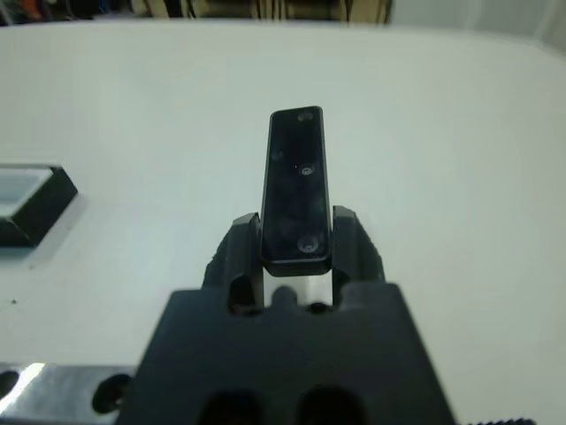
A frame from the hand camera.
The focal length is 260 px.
Q1. How much distance separates the camera from the box located at x=31, y=198? Tell me briefly.
A1. Looks like 13.5 cm.

Q2. If I'm looking through this camera, how far away is pixel x=27, y=215? Tell me briefly.
A2. 13.3 cm from the camera.

Q3. How far into the scene is pixel x=58, y=311, counting from the camera? Tell me briefly.
A3. Roughly 11.5 cm from the viewpoint.

